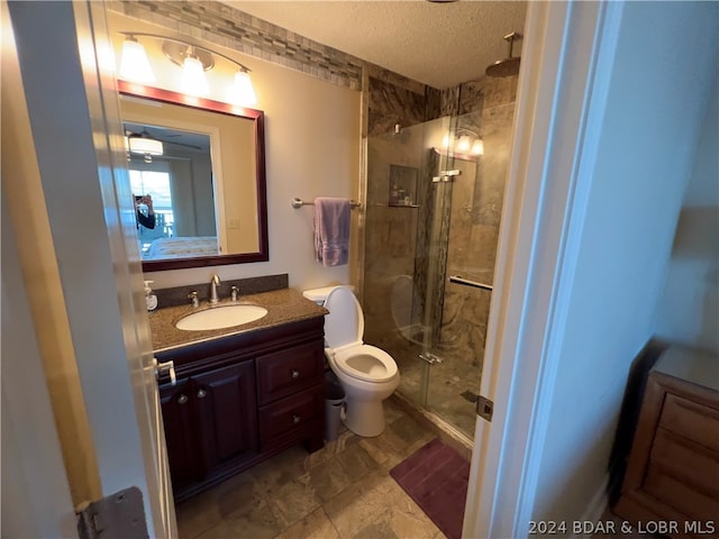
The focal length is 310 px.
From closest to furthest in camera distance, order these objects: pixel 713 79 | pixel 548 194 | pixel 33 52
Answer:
pixel 33 52
pixel 548 194
pixel 713 79

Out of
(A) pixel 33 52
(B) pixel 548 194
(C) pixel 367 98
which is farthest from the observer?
(C) pixel 367 98

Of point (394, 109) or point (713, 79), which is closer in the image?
point (713, 79)

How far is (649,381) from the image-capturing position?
121 centimetres

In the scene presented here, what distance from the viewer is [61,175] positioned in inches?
10.8

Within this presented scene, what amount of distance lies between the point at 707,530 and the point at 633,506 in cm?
21

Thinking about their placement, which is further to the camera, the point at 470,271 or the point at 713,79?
the point at 470,271

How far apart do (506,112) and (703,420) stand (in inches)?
72.3

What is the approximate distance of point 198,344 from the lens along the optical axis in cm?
125

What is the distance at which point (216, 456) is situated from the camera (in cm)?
140

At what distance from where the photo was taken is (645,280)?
3.88ft

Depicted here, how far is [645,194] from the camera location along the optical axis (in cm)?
91

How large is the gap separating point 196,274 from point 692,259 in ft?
8.13

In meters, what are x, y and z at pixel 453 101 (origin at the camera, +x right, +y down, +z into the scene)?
(0.73, -1.31, 2.38)

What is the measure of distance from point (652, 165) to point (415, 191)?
5.42ft

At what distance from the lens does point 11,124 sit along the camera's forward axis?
0.25 metres

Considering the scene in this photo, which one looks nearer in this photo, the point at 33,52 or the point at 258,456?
the point at 33,52

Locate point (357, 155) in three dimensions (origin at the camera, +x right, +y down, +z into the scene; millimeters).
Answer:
(-12, -804, 2156)

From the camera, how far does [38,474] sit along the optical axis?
28 centimetres

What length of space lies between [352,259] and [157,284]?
123cm

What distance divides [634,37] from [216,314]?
1836 mm

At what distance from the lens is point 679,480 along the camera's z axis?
118 centimetres

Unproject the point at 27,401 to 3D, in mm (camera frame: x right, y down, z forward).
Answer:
(-288, 114, 265)
